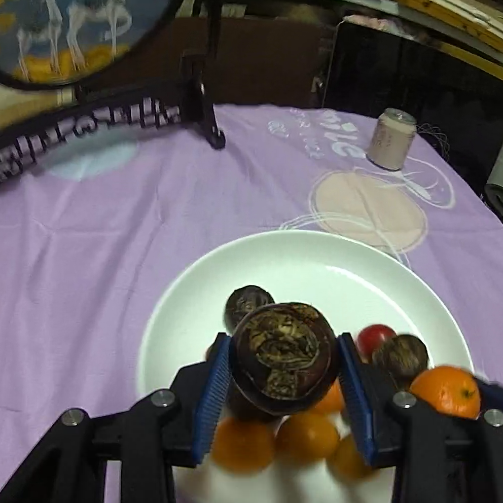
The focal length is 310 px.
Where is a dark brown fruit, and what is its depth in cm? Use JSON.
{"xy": [247, 298], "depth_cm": 23.3}
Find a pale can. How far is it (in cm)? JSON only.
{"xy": [396, 129], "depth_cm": 42.3}
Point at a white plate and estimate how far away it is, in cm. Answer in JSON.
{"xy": [357, 285], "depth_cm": 28.2}
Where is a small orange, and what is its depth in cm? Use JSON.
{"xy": [450, 390], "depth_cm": 11.3}
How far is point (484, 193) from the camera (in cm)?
116.6
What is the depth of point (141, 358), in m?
0.180
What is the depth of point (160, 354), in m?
0.194
